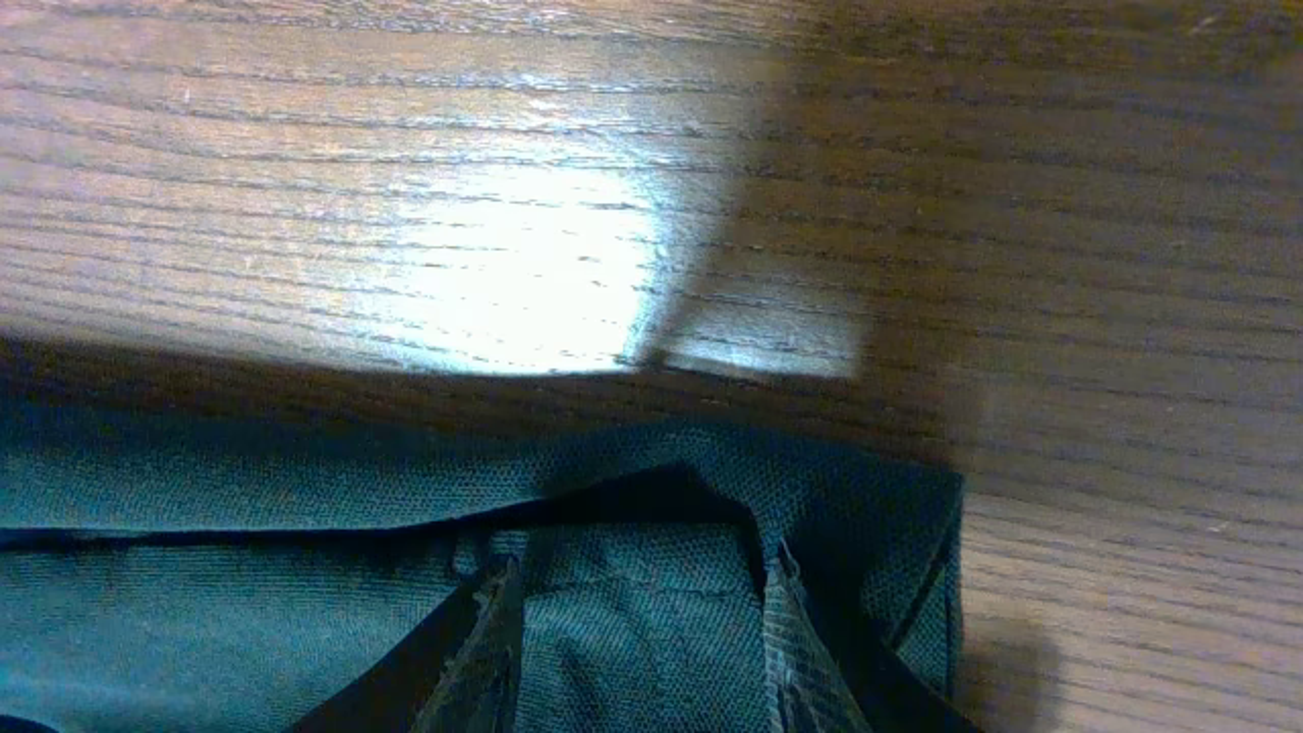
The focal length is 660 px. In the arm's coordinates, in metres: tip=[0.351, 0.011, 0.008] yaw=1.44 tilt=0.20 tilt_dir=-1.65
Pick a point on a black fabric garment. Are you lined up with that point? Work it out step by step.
Black fabric garment: at (237, 552)
Spot straight below the gripper: (651, 578)
Error right in the picture ~ -0.078 m
Error up in the picture ~ -0.011 m, ignoring height (the point only appears above the landing spot because of the viewpoint)
Picture right, in the arm's axes = (cos(yaw), sin(yaw)) = (cos(1.44), sin(1.44)) = (0.130, 0.991)
Picture up, in the arm's axes = (-sin(yaw), cos(yaw)) = (-0.991, 0.130)
Move = error right * picture right + error up * picture up = -0.078 * (0.130, 0.991) + (-0.011) * (-0.991, 0.130) = (0.001, -0.079) m
Goal = tip + move = (0.351, 0.011) + (0.001, -0.079) = (0.352, -0.068) m
Length of the move = sqrt(0.001**2 + (-0.079)**2) = 0.079 m
Lined up (within 0.02 m)? 0.079 >= 0.02, so no
